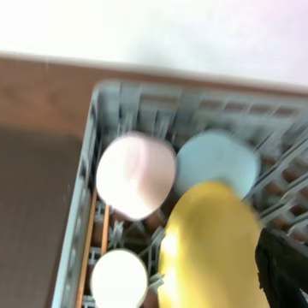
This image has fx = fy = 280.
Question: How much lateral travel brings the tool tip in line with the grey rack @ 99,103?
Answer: left 2.4 cm

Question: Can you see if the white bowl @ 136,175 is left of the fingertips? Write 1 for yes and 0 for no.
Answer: 0

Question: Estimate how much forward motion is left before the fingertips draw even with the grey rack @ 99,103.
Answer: 34.9 cm

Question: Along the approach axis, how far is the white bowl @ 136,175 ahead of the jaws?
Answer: 22.2 cm

